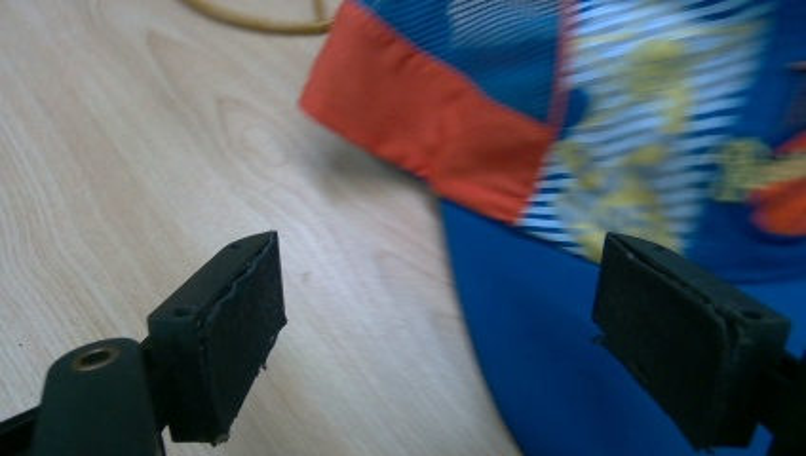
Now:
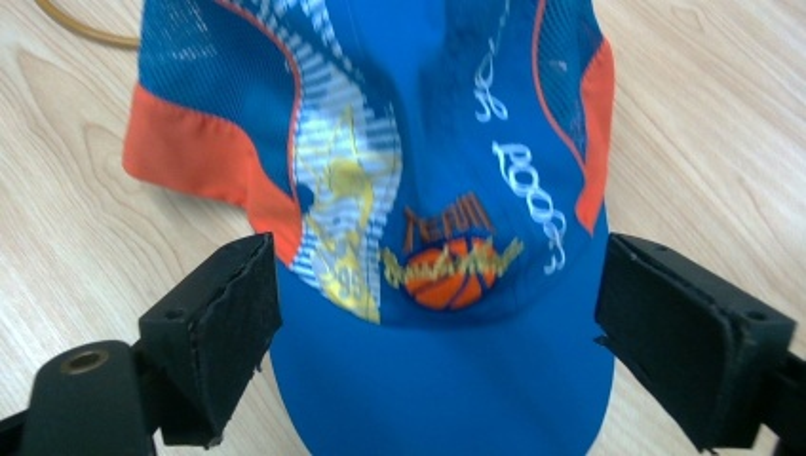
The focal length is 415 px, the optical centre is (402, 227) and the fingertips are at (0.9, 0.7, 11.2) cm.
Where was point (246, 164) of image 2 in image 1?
[442, 112]
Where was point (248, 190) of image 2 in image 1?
[441, 144]
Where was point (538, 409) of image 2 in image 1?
out of view
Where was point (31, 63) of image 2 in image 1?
[161, 44]
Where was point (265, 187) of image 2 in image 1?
[484, 124]
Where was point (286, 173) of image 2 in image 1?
[545, 83]
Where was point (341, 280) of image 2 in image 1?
[605, 225]
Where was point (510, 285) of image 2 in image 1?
out of view
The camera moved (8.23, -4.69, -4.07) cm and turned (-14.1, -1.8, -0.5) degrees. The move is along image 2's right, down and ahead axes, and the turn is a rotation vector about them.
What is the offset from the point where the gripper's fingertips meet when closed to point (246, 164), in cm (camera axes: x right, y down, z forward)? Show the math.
Match in image 1: (442, 112)
Lens distortion: small
Without the rotation = (442, 112) rotated by (14.1, 1.8, 0.5) degrees = (462, -9)
Disparity in x = 462 - 246 = 216 px
Pixels from centre = 462 - 402 = 60 px
Depth = (focal length * move right - pixels from centre * move ahead) / disparity = (415 * 8.23 - 60 * (-4.07)) / 216 = (3415.45 - (-244.2)) / 216 = 3659.65 / 216 = 16.9 cm
Right of the camera = (x - centre x) * depth / focal length = (246 - 402) * 16.9 / 415 = -6.4 cm
Down from the camera = (y - centre y) * depth / focal length = (164 - 227) * 16.9 / 415 = -2.6 cm
From the fingertips = (right, down, depth) - fingertips = (-6.4, -2.6, 16.9) - (0.9, 0.7, 11.2) = (-7.3, -3.3, 5.7) cm
Would closing now pinch that exact spot? no
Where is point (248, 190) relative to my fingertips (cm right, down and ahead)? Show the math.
Match in image 1: (441, 144)
Lens distortion: small
Without the rotation = (441, 144) rotated by (14.1, 1.8, 0.5) degrees = (459, 30)
Disparity in x = 459 - 248 = 211 px
Pixels from centre = 459 - 402 = 57 px
Depth = (focal length * move right - pixels from centre * move ahead) / disparity = (415 * 8.23 - 57 * (-4.07)) / 211 = (3415.45 - (-231.99)) / 211 = 3647.44 / 211 = 17.3 cm
Right of the camera = (x - centre x) * depth / focal length = (248 - 402) * 17.3 / 415 = -6.4 cm
Down from the camera = (y - centre y) * depth / focal length = (190 - 227) * 17.3 / 415 = -1.5 cm
From the fingertips = (right, down, depth) - fingertips = (-6.4, -1.5, 17.3) - (0.9, 0.7, 11.2) = (-7.3, -2.2, 6.1) cm
Would closing now pinch that exact spot? no
